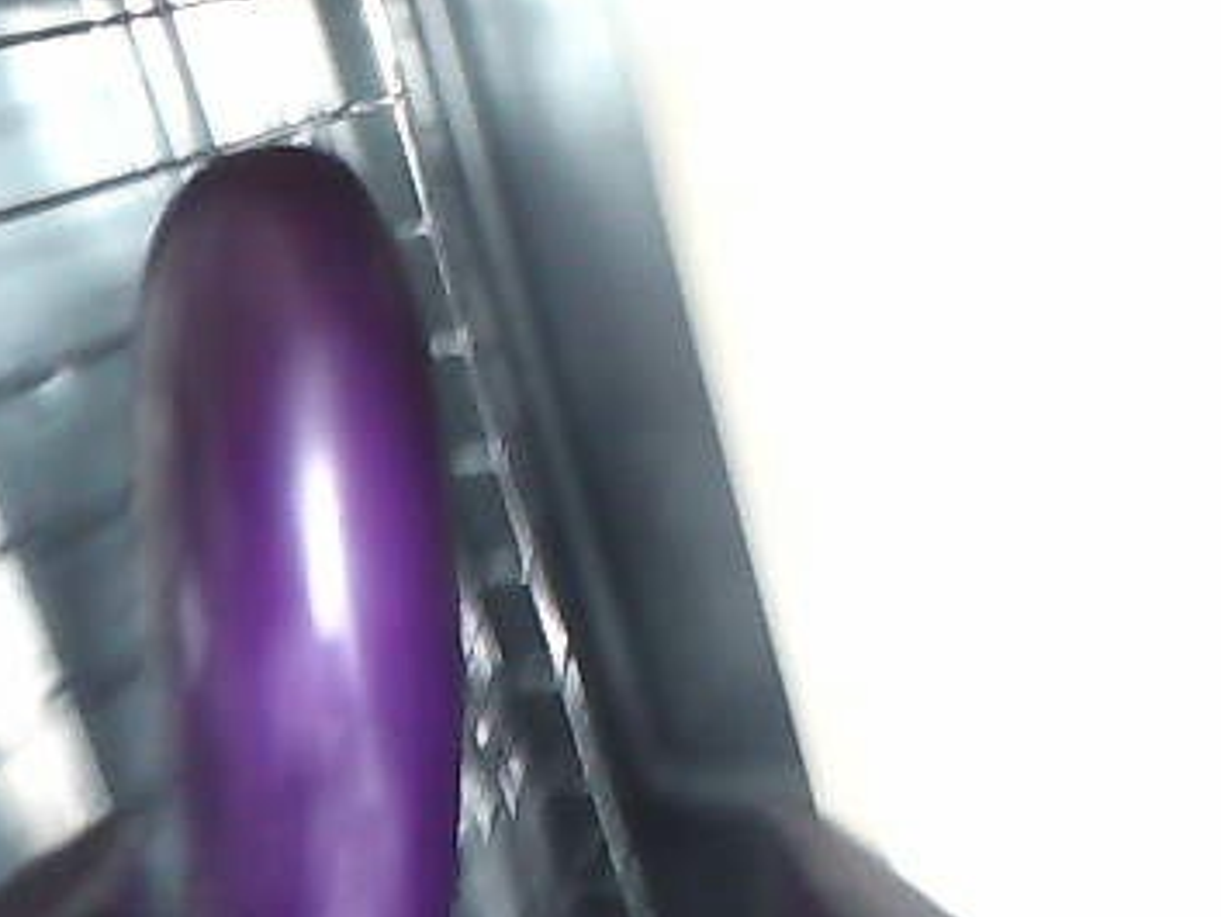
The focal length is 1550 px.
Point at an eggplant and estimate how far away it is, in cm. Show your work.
Position in the image: (299, 693)
Opposite edges: (168, 742), (465, 722)
Size in pixels = √((465 - 168)² + (742 - 722)²) = 298 px
True size ≈ 4.5 cm
Distance from the camera = focal length × true size / size in pixels = 1550 × 4.5 / 298 = 23.4 cm
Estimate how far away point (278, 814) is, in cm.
22.1
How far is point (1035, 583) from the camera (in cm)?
16.6
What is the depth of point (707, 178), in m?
0.157
